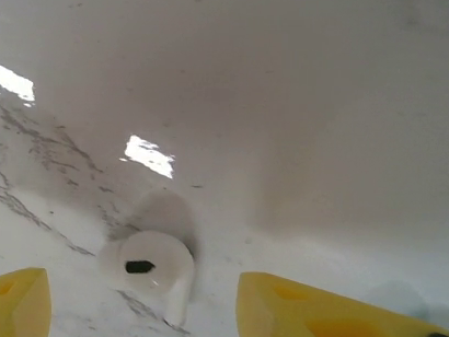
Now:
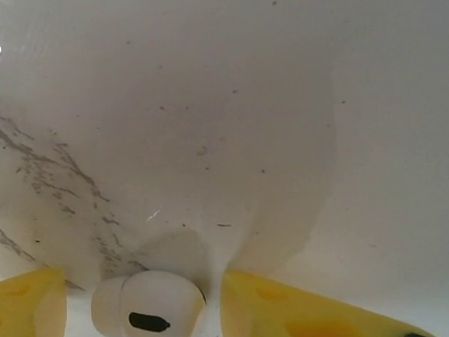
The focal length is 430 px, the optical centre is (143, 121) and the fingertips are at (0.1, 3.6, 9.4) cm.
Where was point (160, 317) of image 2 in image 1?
[153, 272]
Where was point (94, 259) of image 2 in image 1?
[97, 225]
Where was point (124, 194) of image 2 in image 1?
[115, 166]
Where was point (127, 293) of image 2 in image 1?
[124, 254]
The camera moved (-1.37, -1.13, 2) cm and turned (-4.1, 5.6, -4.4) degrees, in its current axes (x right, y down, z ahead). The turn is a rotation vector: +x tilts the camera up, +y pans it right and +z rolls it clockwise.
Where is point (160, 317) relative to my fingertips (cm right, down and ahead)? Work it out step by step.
In image 1: (153, 272)
Lens distortion: small
With the camera's turn undone = (153, 272) rotated by (4.1, -5.6, 4.4) degrees = (101, 237)
Disparity in y = 237 − 317 = -80 px
Pixels from centre = 237 − 121 = 116 px
Depth = (focal length × move down − pixels from centre × move ahead) ÷ disparity = (430 × (-1.13) − 116 × 2) ÷ (-80) = (-485.9 − 232) ÷ (-80) = -717.9 ÷ (-80) = 9.0 cm
Right of the camera = (x − centre x) × depth ÷ focal length = (160 − 143) × 9.0 ÷ 430 = 0.4 cm
Down from the camera = (y − centre y) × depth ÷ focal length = (317 − 121) × 9.0 ÷ 430 = 4.1 cm
Offset = (right, down, depth) − fingertips = (0.4, 4.1, 9.0) − (0.1, 3.6, 9.4) = (0.3, 0.5, -0.4) cm
Is that point where the fingertips would close? yes
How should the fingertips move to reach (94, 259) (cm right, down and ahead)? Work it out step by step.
In image 1: (97, 225)
Lens distortion: small
With the camera's turn undone = (97, 225) rotated by (4.1, -5.6, 4.4) degrees = (48, 189)
Disparity in y = 189 − 259 = -70 px
Pixels from centre = 189 − 121 = 68 px
Depth = (focal length × move down − pixels from centre × move ahead) ÷ disparity = (430 × (-1.13) − 68 × 2) ÷ (-70) = (-485.9 − 136) ÷ (-70) = -621.9 ÷ (-70) = 8.9 cm
Right of the camera = (x − centre x) × depth ÷ focal length = (94 − 143) × 8.9 ÷ 430 = -1.0 cm
Down from the camera = (y − centre y) × depth ÷ focal length = (259 − 121) × 8.9 ÷ 430 = 2.9 cm
Offset = (right, down, depth) − fingertips = (-1.0, 2.9, 8.9) − (0.1, 3.6, 9.4) = (-1.1, -0.7, -0.5) cm
Is that point where the fingertips would close? yes
